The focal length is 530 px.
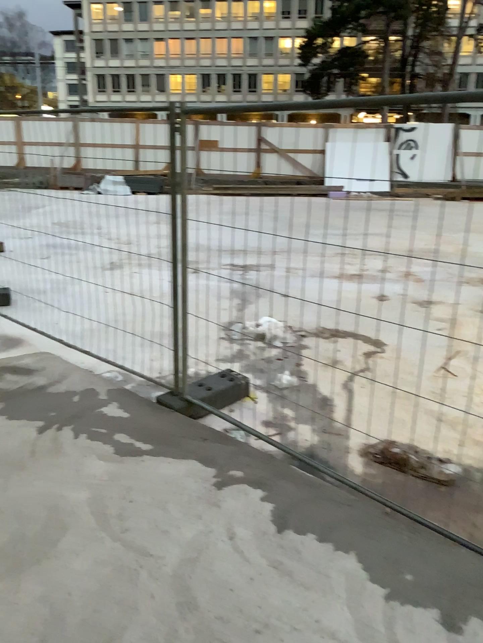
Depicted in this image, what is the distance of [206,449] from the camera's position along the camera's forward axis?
2.97 metres

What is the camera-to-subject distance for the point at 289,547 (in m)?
2.18

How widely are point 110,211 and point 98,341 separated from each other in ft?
3.50

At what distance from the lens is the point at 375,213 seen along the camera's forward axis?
2.26 meters

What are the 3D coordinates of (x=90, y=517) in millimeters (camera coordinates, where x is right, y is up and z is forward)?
(-665, -901, 2367)

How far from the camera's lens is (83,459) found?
2.86 meters

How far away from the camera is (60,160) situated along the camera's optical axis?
3.95 meters

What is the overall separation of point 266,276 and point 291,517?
119 cm

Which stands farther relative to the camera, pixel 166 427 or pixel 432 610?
pixel 166 427

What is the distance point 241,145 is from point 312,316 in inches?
38.5

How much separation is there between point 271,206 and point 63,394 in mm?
2048

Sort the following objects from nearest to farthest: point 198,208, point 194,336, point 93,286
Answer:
point 198,208
point 194,336
point 93,286

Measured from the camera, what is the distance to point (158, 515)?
2.38m

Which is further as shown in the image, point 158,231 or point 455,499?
point 158,231

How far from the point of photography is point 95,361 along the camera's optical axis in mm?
4277

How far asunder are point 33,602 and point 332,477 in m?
1.53

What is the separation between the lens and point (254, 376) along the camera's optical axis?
4.06m

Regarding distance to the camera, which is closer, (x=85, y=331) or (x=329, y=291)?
(x=329, y=291)

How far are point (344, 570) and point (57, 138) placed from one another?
11.1ft

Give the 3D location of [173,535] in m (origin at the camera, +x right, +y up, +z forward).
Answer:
(-0.28, -0.93, 2.25)

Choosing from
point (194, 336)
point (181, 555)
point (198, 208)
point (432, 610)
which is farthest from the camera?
point (194, 336)

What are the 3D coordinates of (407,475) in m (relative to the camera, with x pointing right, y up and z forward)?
(0.92, -0.88, 2.94)

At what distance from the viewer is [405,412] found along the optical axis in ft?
11.9
